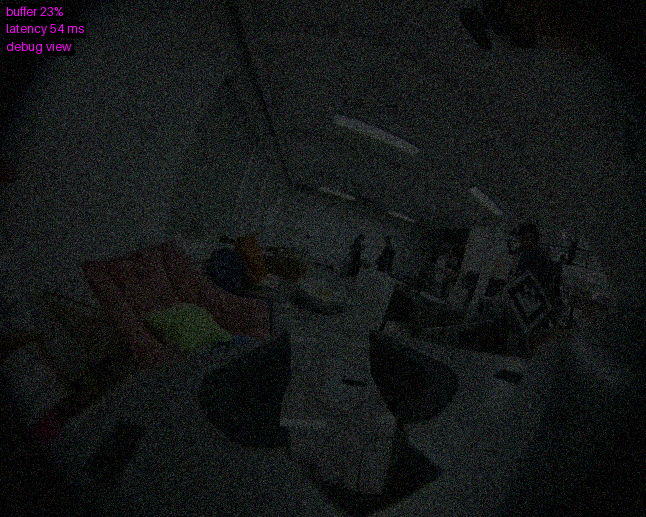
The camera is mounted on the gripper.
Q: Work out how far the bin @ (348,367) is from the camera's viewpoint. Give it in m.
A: 0.96
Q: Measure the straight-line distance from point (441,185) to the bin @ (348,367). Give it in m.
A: 3.89
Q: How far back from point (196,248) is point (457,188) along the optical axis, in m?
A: 1.72
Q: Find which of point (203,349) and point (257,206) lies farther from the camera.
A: point (257,206)
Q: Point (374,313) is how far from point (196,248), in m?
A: 2.70
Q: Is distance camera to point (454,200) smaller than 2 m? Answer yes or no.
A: No.
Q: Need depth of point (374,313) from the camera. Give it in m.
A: 2.64
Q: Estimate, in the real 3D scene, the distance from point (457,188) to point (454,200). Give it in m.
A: 0.40
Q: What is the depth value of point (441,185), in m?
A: 2.81
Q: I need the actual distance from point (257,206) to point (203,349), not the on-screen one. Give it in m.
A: 3.46
